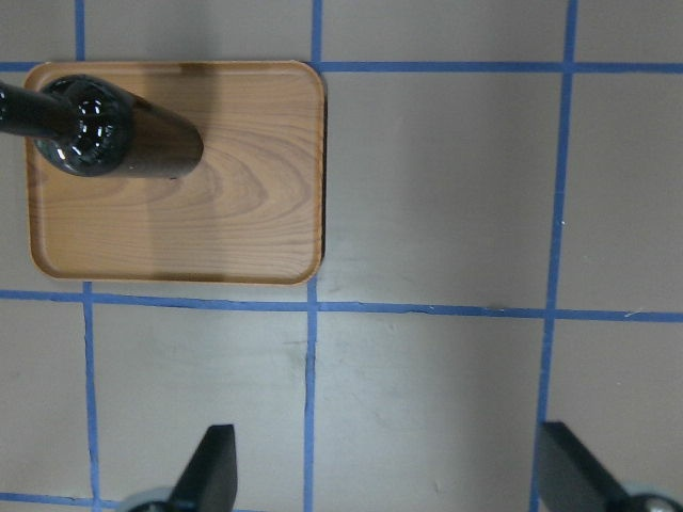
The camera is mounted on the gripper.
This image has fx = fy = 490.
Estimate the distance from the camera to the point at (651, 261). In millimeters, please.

487 mm.

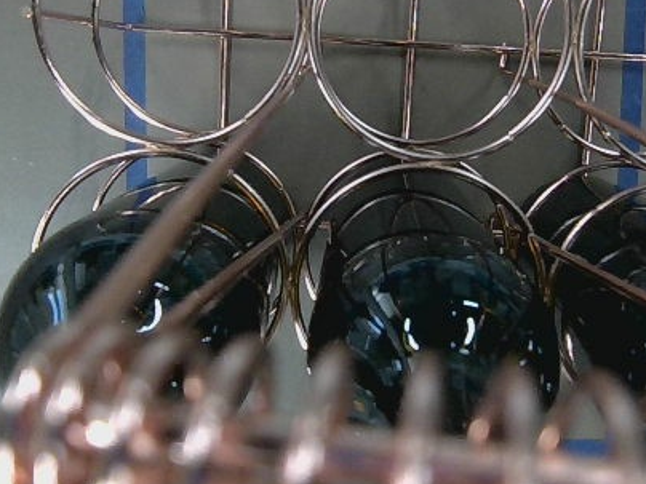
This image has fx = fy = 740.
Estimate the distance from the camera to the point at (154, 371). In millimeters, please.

171 mm.

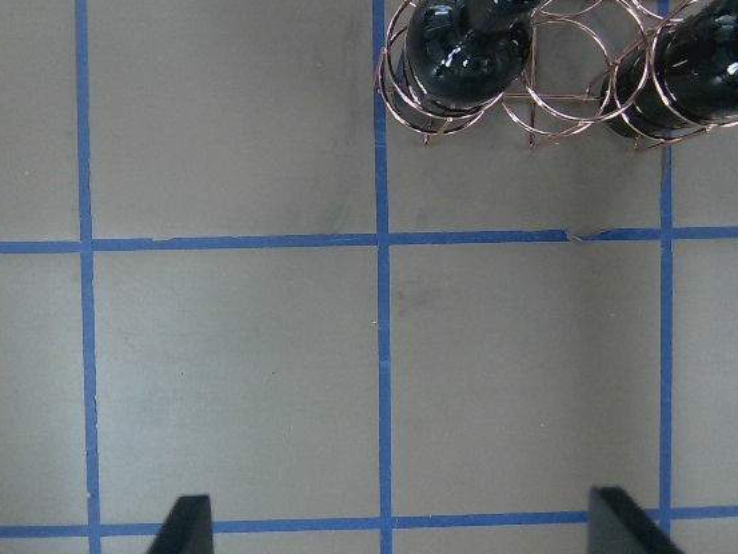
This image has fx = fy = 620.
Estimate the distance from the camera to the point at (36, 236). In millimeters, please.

500 mm.

